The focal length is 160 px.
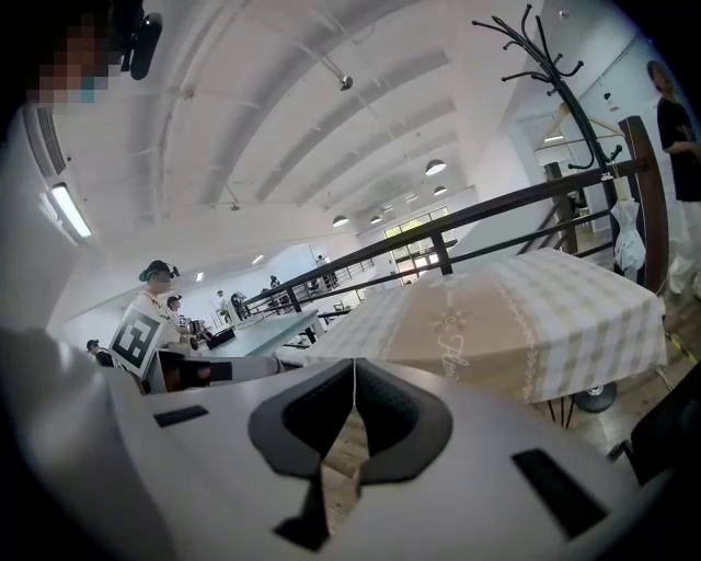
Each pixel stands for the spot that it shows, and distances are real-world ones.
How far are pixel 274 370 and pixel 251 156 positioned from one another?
153.80 inches

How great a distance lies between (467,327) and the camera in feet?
1.087

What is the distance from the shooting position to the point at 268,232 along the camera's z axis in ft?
14.192

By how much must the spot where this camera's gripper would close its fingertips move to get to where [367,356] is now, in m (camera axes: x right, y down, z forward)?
(0.042, 0.144, 0.291)

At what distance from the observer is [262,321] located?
1422mm

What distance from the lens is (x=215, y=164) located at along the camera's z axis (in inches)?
86.75

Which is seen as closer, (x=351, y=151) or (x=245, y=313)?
(x=245, y=313)

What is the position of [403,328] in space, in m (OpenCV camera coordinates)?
(0.144, 0.141, 0.458)

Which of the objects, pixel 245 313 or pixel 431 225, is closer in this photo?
pixel 431 225

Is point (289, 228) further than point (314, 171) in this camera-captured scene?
Yes

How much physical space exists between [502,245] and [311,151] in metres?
4.077

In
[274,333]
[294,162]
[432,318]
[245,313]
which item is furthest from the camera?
[294,162]

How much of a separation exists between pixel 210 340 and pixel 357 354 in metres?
1.379

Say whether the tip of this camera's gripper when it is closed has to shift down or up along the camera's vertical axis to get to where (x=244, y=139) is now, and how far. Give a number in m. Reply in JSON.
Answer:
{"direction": "up", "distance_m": 2.351}

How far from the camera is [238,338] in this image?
114.7cm

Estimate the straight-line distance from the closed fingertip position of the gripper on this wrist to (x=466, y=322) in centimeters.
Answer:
37.0

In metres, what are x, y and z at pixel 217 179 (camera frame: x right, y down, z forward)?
(-2.809, -2.065, 2.530)

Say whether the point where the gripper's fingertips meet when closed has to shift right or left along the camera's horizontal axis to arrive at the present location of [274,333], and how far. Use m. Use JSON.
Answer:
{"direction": "left", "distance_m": 0.485}

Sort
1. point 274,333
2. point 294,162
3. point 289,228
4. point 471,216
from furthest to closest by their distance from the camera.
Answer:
1. point 289,228
2. point 294,162
3. point 274,333
4. point 471,216

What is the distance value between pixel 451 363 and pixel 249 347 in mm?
1018

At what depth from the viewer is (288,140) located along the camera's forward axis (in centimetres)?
263.3

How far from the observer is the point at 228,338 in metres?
1.181

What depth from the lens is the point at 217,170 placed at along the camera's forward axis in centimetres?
234.6

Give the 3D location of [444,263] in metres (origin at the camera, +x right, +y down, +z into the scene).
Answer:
(0.485, -0.084, 0.824)

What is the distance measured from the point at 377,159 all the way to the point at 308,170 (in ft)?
6.248

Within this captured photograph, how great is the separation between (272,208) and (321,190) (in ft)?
5.047

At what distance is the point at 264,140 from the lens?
2.311 m
